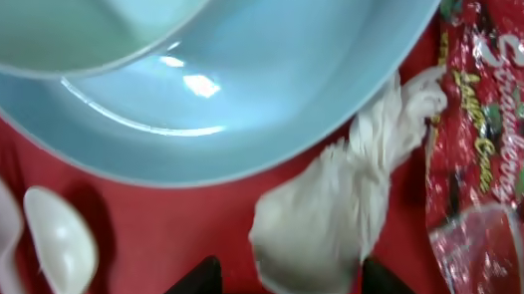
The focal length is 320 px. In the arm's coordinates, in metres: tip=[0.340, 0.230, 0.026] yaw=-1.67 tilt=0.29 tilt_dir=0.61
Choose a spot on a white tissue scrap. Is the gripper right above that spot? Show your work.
White tissue scrap: at (321, 213)
Spot straight below the gripper: (294, 259)
Gap right in the image ≈ 0.008 m
Gap up in the image ≈ 0.015 m
Image right, in the arm's axes = (cos(yaw), sin(yaw)) = (cos(-1.67), sin(-1.67)) = (-0.099, -0.995)
Image up, in the arm's axes = (-sin(yaw), cos(yaw)) = (0.995, -0.099)
Move = gap right × image right + gap up × image up = 0.008 × (-0.099, -0.995) + 0.015 × (0.995, -0.099) = (0.014, -0.009) m
Goal = tip + move = (0.340, 0.230) + (0.014, -0.009) = (0.354, 0.221) m
Distance to move = √(0.014² + (-0.009)²) = 0.017 m
Lined up (within 0.02 m)? 0.017 < 0.02, so yes
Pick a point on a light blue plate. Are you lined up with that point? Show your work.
Light blue plate: at (201, 115)
Spot straight below the gripper: (294, 259)
Gap right in the image ≈ -0.040 m
Gap up in the image ≈ 0.042 m
Image right, in the arm's axes = (cos(yaw), sin(yaw)) = (cos(-1.67), sin(-1.67)) = (-0.099, -0.995)
Image up, in the arm's axes = (-sin(yaw), cos(yaw)) = (0.995, -0.099)
Move = gap right × image right + gap up × image up = -0.040 × (-0.099, -0.995) + 0.042 × (0.995, -0.099) = (0.046, 0.036) m
Goal = tip + move = (0.340, 0.230) + (0.046, 0.036) = (0.386, 0.266) m
Distance to move = √(0.046² + 0.036²) = 0.058 m
Lined up (within 0.02 m)? 0.058 ≥ 0.02, so no
